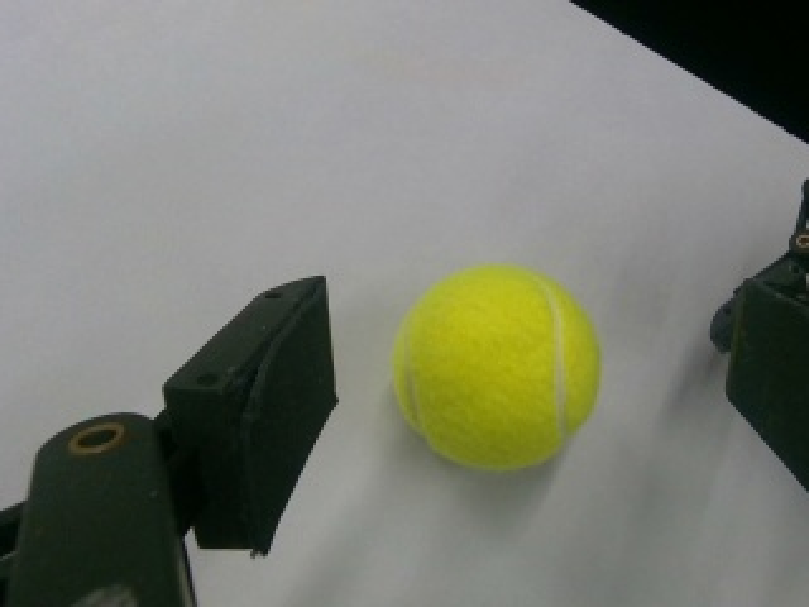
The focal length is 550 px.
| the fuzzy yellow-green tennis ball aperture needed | 6.1 centimeters |
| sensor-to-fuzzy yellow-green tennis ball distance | 15.0 centimeters |
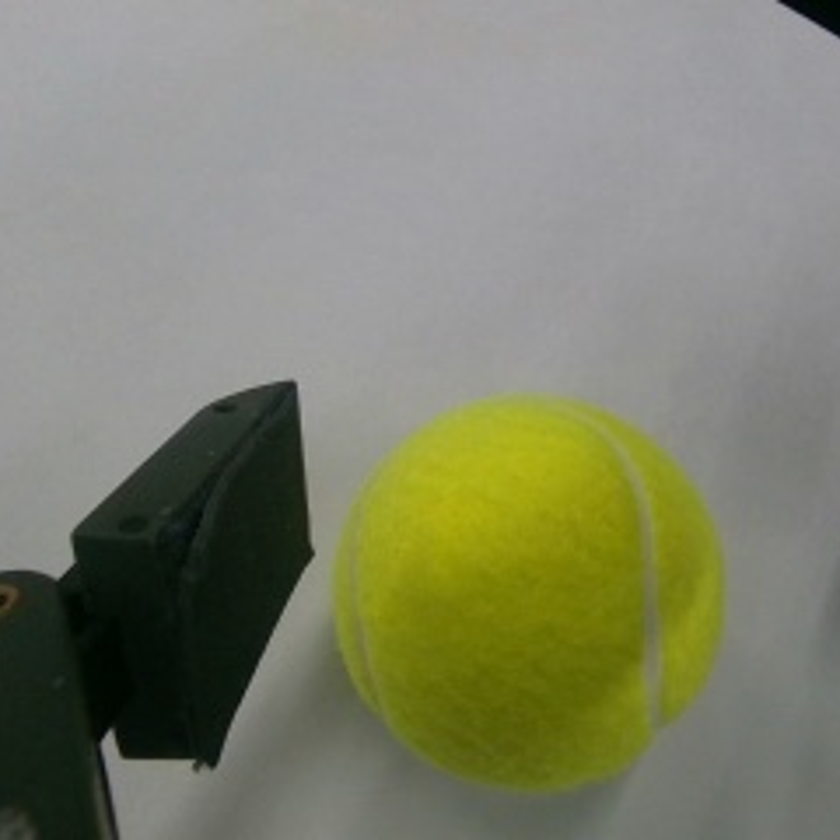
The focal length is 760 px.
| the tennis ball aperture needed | 6.2 centimeters |
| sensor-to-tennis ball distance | 10.4 centimeters |
